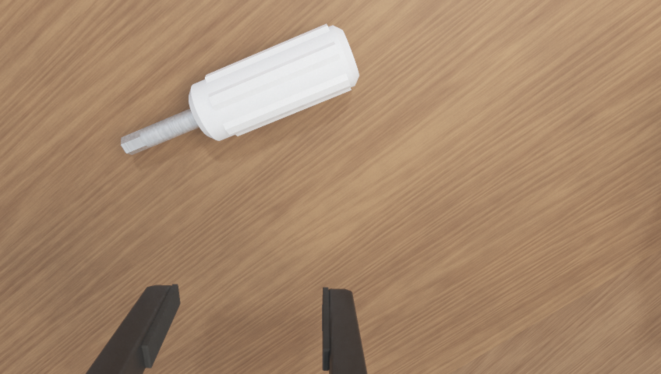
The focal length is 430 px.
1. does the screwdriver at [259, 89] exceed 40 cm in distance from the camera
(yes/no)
No.
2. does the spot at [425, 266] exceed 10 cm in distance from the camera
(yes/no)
Yes.
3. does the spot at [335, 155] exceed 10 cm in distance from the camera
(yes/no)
Yes.
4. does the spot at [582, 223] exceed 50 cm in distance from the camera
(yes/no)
No.
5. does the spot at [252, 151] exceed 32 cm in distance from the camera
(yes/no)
No.
